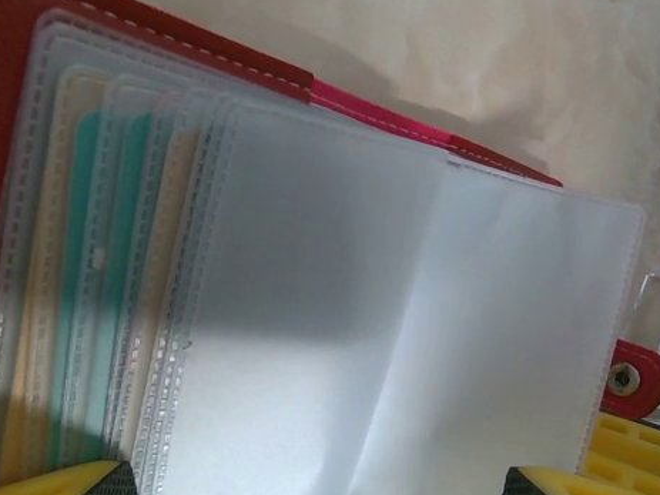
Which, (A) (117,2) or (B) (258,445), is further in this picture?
(B) (258,445)

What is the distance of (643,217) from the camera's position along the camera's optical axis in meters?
0.129

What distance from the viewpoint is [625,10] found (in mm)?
178

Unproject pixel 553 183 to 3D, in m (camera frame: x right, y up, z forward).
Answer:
(0.068, 0.019, 0.175)

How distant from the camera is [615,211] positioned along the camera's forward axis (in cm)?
13.0

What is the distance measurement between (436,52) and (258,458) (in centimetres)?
9.5

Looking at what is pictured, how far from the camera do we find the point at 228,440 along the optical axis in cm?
10.0

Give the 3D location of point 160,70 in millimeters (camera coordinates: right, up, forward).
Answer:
(-24, 25, 81)

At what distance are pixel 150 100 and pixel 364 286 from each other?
0.054 m

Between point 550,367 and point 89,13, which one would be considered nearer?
point 89,13

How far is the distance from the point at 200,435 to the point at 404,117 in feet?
0.257

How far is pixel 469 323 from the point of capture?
0.132m

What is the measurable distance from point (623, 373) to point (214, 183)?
14.0 centimetres

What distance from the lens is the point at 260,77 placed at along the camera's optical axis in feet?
0.317

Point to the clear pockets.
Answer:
(297, 368)

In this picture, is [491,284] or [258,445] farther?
[491,284]

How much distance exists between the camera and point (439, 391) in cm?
13.4

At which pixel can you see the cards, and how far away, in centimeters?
(83,283), 8.0 centimeters

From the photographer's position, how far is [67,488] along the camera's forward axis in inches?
2.98
